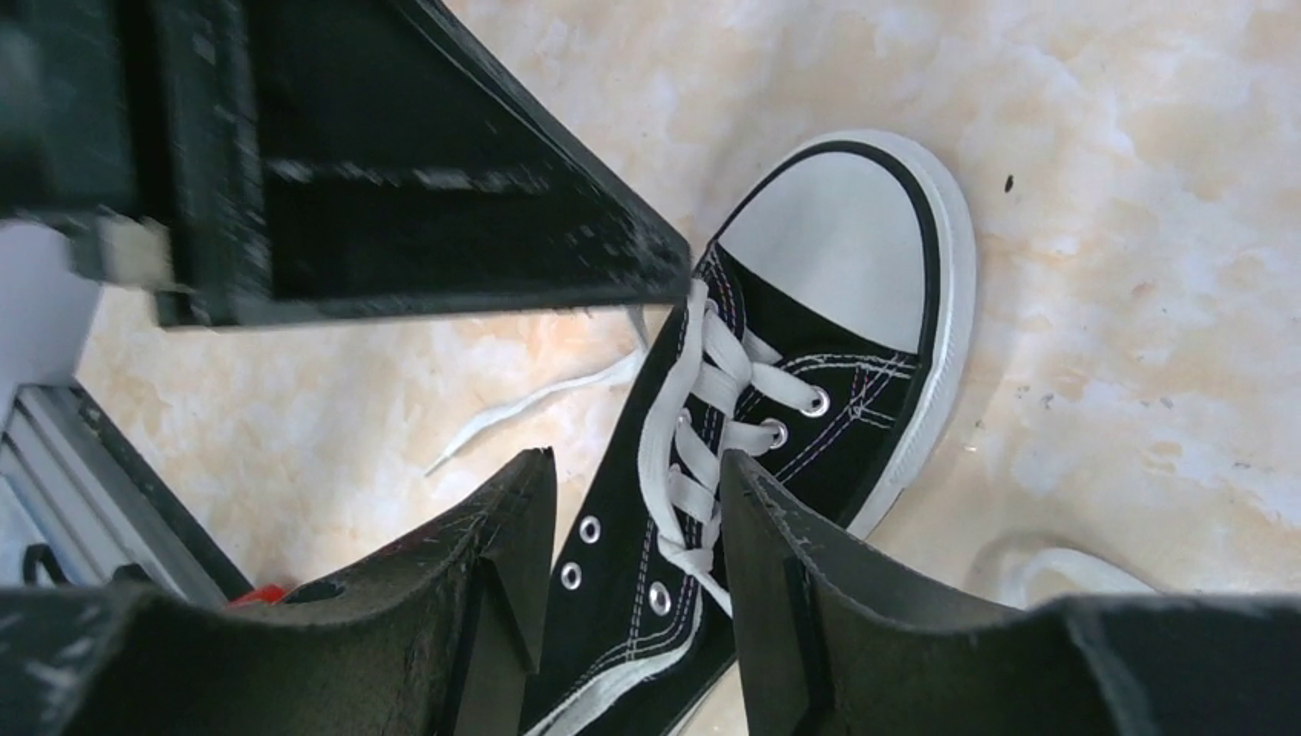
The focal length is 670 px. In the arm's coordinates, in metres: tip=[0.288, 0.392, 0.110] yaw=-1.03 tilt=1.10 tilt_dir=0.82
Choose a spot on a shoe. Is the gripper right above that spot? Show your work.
Shoe: pixel (801, 368)
Spot straight below the gripper: (706, 466)
Offset right in the picture: about 0.025 m
Offset up in the picture: about 0.027 m
Picture right, in the arm's axes = (cos(yaw), sin(yaw)) = (cos(-1.03), sin(-1.03)) = (0.515, -0.857)
Picture up, in the arm's axes = (-sin(yaw), cos(yaw)) = (0.857, 0.515)
Move = offset right * picture right + offset up * picture up = 0.025 * (0.515, -0.857) + 0.027 * (0.857, 0.515) = (0.036, -0.008) m
Goal = tip + move = (0.288, 0.392) + (0.036, -0.008) = (0.324, 0.384) m
Distance to move = sqrt(0.036^2 + (-0.008)^2) = 0.037 m
Lined up (within 0.02 m)? 0.037 >= 0.02, so no
